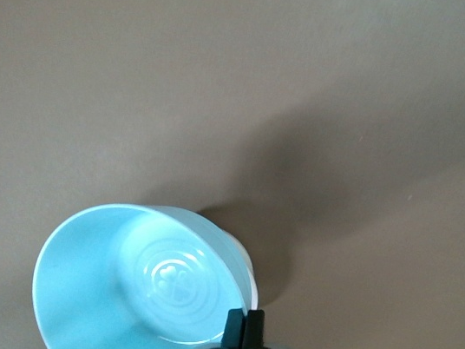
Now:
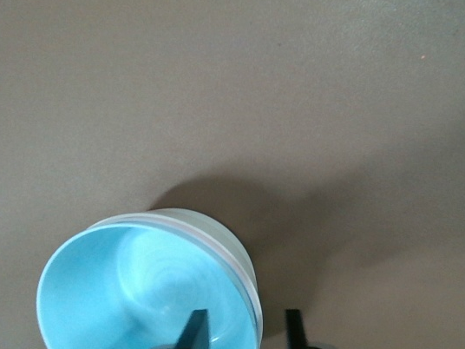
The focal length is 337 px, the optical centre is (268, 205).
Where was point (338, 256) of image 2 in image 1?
[305, 254]
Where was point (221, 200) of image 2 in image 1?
[230, 214]
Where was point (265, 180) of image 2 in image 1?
[259, 204]
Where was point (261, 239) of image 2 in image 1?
[255, 241]
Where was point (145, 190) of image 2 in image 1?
[178, 205]
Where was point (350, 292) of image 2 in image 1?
[312, 277]
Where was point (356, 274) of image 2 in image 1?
[315, 266]
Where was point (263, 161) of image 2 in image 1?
[258, 192]
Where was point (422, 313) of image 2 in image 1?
[356, 292]
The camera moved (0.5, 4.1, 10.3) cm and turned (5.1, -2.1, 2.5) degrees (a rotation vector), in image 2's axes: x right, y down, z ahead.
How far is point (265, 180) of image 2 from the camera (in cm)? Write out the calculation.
In image 1: (259, 204)
Lens distortion: small
Without the rotation = (259, 204) rotated by (-5.1, 2.1, -2.5) degrees = (272, 234)
Disparity in y = 234 − 180 = 54 px
Pixels from centre = 234 − 205 = 29 px
Depth = (focal length × move down − pixels from centre × move ahead) / disparity = (337 × 4.1 − 29 × 10.3) / 54 = (1381.7 − 298.7) / 54 = 1083 / 54 = 20.1 cm
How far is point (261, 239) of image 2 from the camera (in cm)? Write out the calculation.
In image 1: (255, 241)
Lens distortion: small
Without the rotation = (255, 241) rotated by (-5.1, 2.1, -2.5) degrees = (270, 272)
Disparity in y = 272 − 239 = 33 px
Pixels from centre = 272 − 205 = 67 px
Depth = (focal length × move down − pixels from centre × move ahead) / disparity = (337 × 4.1 − 67 × 10.3) / 33 = (1381.7 − 690.1) / 33 = 691.6 / 33 = 21.0 cm
